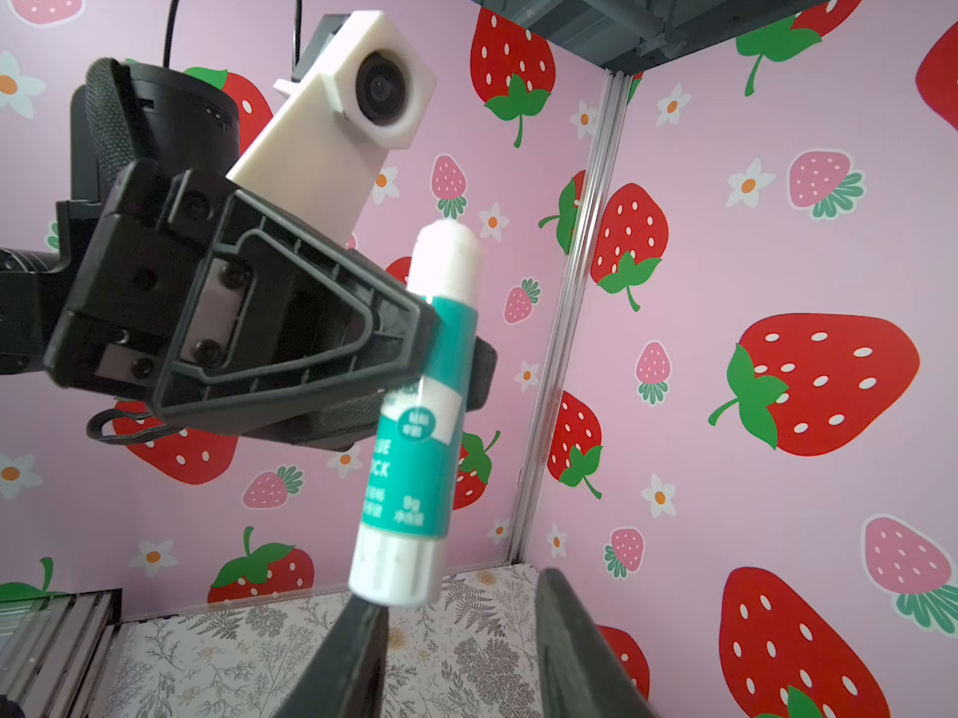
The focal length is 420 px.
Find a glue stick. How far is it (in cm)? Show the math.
Location: (417, 445)
Opposite edges: (390, 605), (458, 223)
Apparent span = sqrt((458 - 390)**2 + (605 - 223)**2) = 388 px
Actual span ~ 8.7 cm
Distance = focal length * actual span / apparent span = 420 * 8.7 / 388 = 9.4 cm
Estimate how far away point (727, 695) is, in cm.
55.7
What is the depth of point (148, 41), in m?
0.528
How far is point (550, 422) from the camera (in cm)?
90.7
